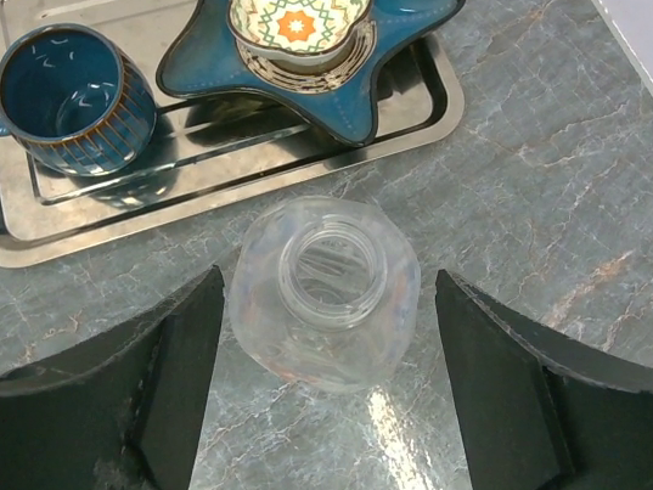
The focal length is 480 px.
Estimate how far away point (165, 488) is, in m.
0.098
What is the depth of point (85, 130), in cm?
26.5
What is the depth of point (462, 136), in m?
0.350
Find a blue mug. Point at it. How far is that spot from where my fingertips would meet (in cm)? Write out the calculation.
Where the fingertips would meet: pixel (329, 282), depth ≈ 14.9 cm
Blue mug: pixel (72, 96), depth ≈ 31.8 cm
Forward = object depth - fingertip depth = 31.8 - 14.9 = 16.9 cm
Right of the fingertips ≈ -17.6 cm
Down from the fingertips ≈ -10.1 cm
Straight-line distance = √(forward² + right² + down²) = √(16.9² + (-17.6)² + (-10.1)²) = 26.4 cm
